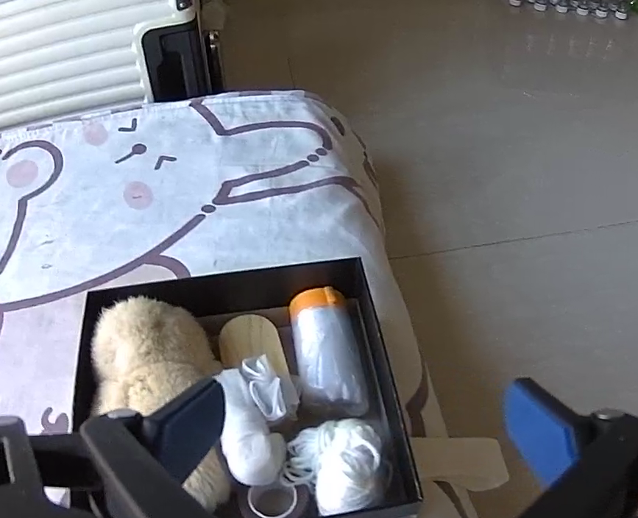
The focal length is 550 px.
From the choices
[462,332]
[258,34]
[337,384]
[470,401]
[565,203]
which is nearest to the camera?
[337,384]

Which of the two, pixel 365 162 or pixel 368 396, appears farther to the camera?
pixel 365 162

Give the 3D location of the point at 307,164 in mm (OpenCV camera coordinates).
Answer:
(-13, -96, 554)

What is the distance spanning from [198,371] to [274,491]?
86 millimetres

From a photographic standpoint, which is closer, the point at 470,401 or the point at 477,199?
the point at 470,401

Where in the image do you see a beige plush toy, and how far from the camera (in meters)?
(146, 352), 0.327 meters

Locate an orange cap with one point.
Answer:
(318, 300)

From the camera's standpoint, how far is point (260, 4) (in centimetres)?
127.5

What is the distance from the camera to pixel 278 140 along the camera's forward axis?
58.3 centimetres

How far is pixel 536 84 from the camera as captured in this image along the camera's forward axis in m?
0.984

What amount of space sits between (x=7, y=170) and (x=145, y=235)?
244 millimetres

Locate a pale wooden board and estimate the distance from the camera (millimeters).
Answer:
(470, 463), 369 millimeters

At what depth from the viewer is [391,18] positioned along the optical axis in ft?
3.901

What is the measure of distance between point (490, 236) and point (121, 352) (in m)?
0.535

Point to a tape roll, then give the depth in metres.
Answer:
(275, 503), 0.305 metres

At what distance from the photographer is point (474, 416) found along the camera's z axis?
1.793ft

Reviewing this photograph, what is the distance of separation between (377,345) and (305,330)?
5.7 cm

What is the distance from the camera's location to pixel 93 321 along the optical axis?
35.5 centimetres

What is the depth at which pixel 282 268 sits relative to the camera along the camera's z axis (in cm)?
37.9

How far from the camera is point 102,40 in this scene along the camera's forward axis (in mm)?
574

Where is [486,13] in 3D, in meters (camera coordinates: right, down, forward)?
(0.402, -0.606, 1.208)

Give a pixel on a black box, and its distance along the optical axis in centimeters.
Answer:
[385,367], 32.7 centimeters
